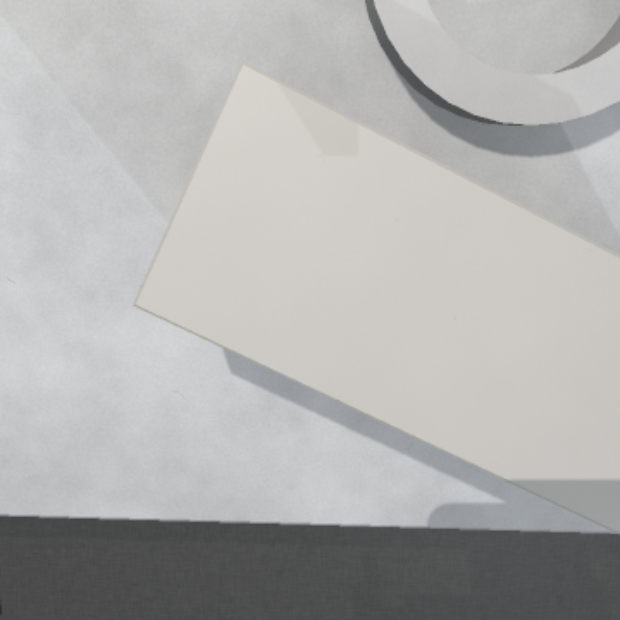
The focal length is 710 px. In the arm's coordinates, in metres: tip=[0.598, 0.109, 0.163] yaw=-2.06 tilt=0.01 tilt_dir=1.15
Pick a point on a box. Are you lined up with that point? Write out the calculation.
Box: at (448, 309)
Spot straight below the gripper: (310, 317)
Offset right in the picture ≈ 0.035 m
Offset up in the picture ≈ 0.024 m
Picture right, in the arm's axes = (cos(yaw), sin(yaw)) = (cos(-2.06), sin(-2.06)) = (-0.470, -0.883)
Picture up, in the arm's axes = (-sin(yaw), cos(yaw)) = (0.883, -0.470)
Move = offset right × picture right + offset up × picture up = 0.035 × (-0.470, -0.883) + 0.024 × (0.883, -0.470) = (0.005, -0.042) m
Target = tip + move = (0.598, 0.109) + (0.005, -0.042) = (0.603, 0.067) m
Length of the move = √(0.005² + (-0.042)²) = 0.042 m
Lined up (within 0.02 m)? 0.042 ≥ 0.02, so no
